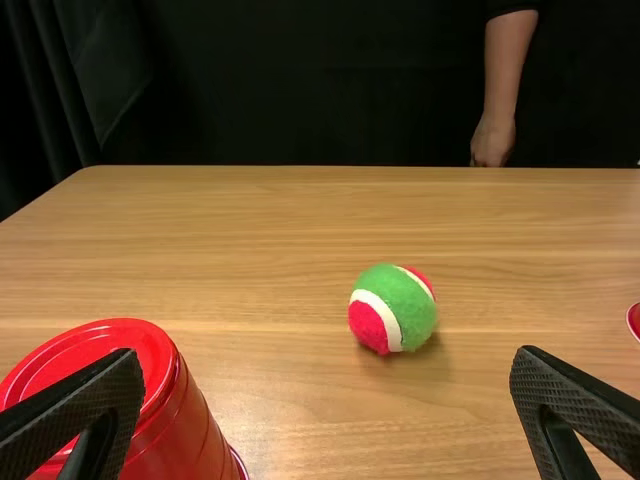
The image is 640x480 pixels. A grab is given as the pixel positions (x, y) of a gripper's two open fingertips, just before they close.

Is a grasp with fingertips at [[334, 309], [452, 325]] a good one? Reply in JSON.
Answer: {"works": true}

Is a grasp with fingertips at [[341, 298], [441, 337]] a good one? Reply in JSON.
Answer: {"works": true}

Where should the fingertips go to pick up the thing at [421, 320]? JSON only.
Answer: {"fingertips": [[335, 305], [452, 322]]}

